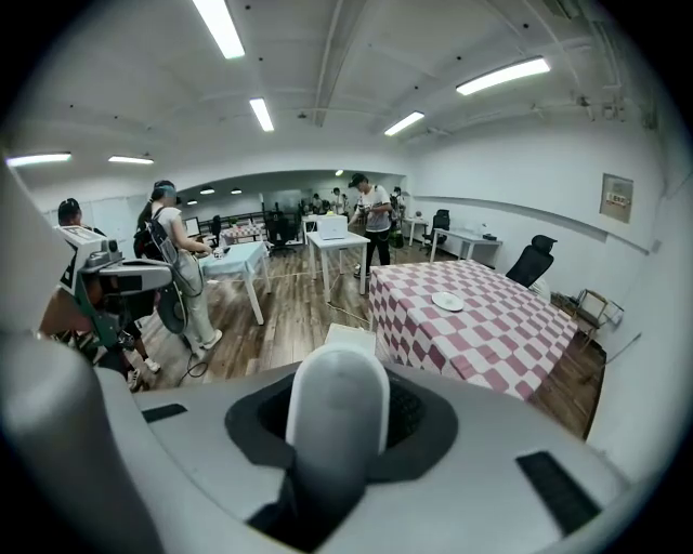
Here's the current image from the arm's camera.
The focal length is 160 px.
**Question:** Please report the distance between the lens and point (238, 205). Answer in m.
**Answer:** It's roughly 4.432m from the lens.

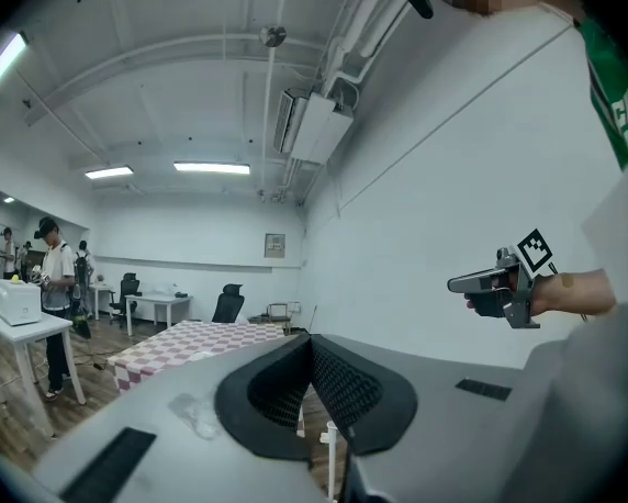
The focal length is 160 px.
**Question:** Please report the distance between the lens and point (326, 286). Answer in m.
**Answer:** It's roughly 2.482m from the lens.

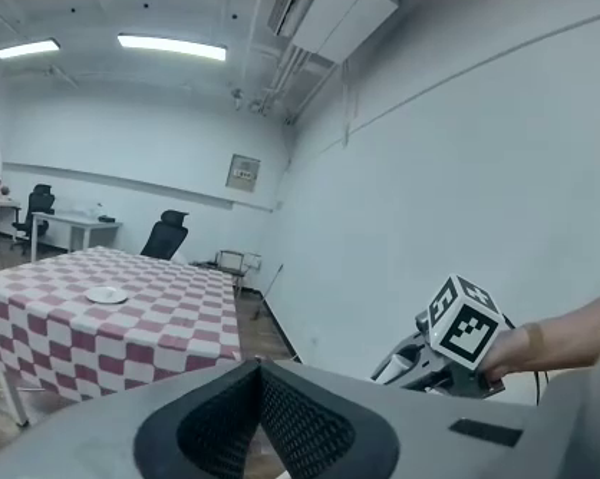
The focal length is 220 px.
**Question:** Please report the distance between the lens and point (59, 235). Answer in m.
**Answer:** It's roughly 2.256m from the lens.

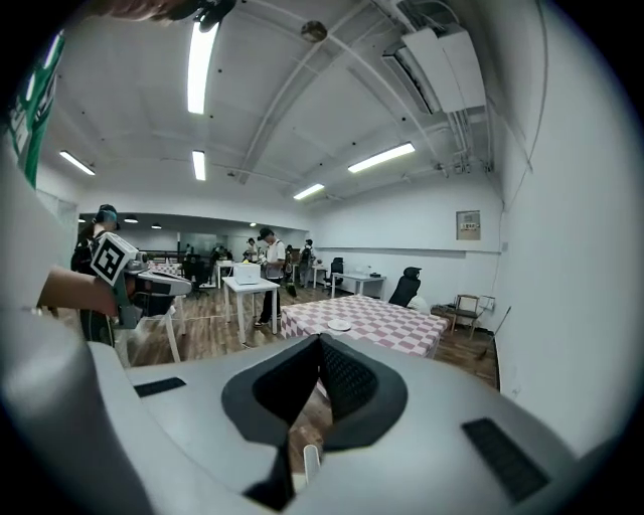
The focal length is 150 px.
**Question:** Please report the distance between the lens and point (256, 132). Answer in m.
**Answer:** It's roughly 2.259m from the lens.

